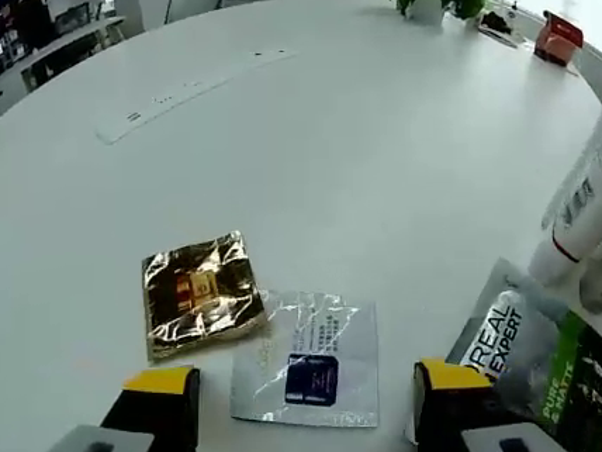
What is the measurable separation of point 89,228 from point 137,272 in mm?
66

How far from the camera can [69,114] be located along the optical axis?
31.3cm

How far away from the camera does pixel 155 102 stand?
0.296 meters

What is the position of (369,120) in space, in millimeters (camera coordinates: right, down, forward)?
(61, -96, 253)

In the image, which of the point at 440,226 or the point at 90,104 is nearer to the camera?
the point at 440,226

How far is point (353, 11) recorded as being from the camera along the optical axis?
67.0 cm

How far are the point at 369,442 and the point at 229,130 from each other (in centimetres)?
24.4

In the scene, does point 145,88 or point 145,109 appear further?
point 145,88

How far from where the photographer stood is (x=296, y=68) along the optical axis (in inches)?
13.36

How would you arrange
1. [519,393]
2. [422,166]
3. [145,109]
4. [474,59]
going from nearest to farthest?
1. [519,393]
2. [422,166]
3. [145,109]
4. [474,59]

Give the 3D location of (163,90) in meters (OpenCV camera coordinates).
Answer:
(-0.171, -0.168, 0.315)

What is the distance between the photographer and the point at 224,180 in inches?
7.95

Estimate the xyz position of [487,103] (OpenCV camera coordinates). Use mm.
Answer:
(237, -158, 302)

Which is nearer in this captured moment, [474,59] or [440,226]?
[440,226]

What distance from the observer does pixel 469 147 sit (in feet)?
0.765

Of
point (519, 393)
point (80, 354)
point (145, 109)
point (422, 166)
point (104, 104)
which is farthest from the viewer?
point (104, 104)

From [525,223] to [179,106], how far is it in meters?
0.340

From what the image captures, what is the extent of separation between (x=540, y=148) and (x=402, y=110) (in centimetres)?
17.1

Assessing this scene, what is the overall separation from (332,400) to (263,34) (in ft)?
1.863

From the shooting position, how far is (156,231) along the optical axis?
0.174 metres

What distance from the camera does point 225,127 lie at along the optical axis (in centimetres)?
24.8

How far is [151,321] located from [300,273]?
0.083 metres

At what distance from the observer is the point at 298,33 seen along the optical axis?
0.471 meters
